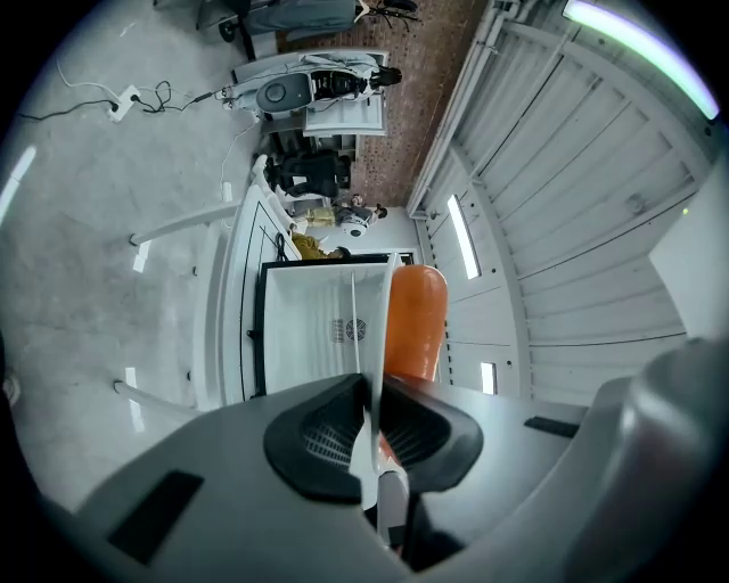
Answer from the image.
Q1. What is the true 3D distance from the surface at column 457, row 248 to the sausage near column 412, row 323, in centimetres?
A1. Looks like 301.0 centimetres.

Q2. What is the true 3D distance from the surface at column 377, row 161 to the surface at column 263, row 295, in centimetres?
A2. Looks like 301.7 centimetres.

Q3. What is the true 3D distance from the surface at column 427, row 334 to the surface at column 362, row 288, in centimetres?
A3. Looks like 57.1 centimetres.

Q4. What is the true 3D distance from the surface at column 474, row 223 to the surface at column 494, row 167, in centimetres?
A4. Looks like 80.1 centimetres.

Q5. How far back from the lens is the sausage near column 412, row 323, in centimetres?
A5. The sausage near column 412, row 323 sits about 10.3 centimetres away.

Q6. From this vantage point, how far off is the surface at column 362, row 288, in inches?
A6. Approximately 26.4 inches.

